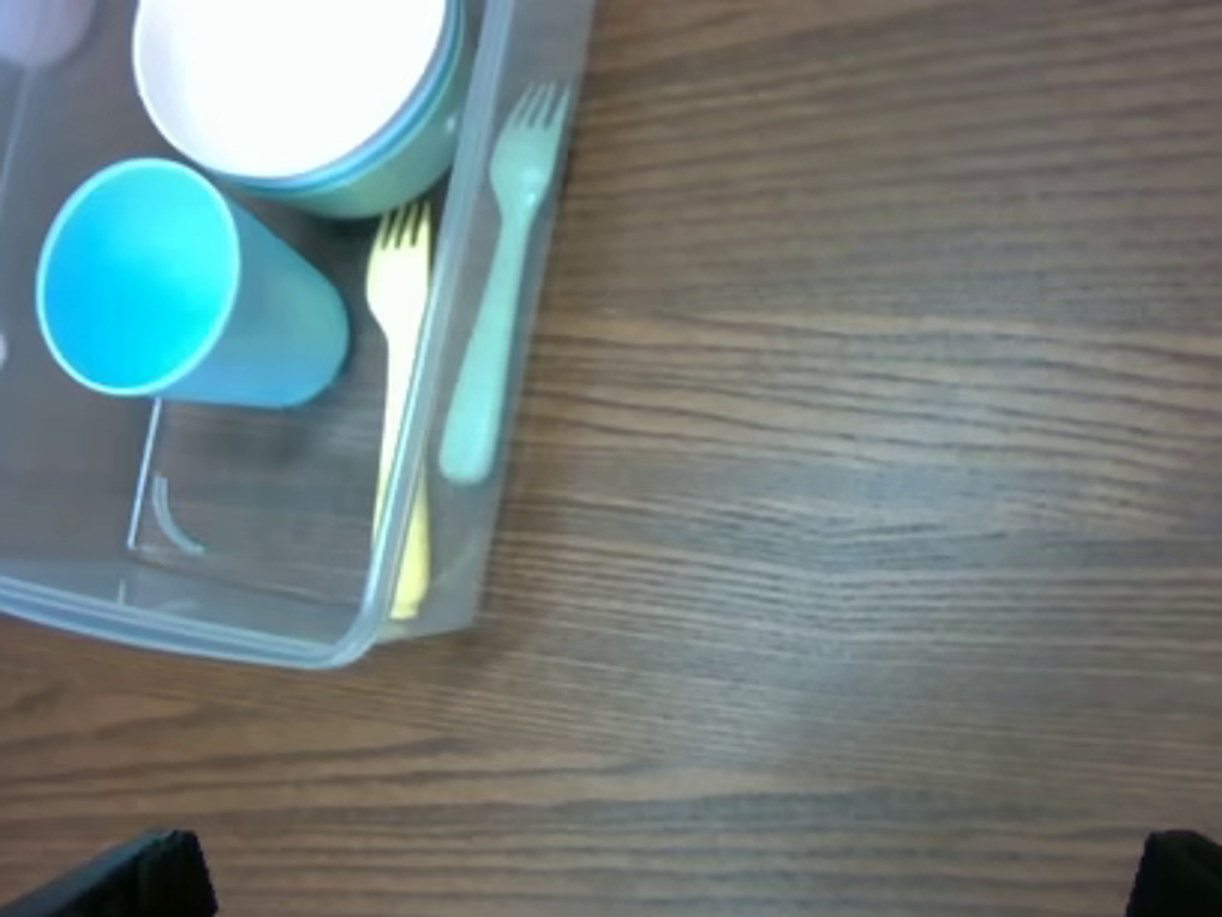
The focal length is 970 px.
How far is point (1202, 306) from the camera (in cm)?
31.9
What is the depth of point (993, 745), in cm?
32.0
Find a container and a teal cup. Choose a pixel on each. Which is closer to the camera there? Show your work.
Container: at (156, 524), depth ~ 39.9 cm
Teal cup: at (240, 327), depth ~ 30.7 cm
Comparison: 30.7 < 39.9
Closer to the camera: teal cup
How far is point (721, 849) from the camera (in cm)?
33.6
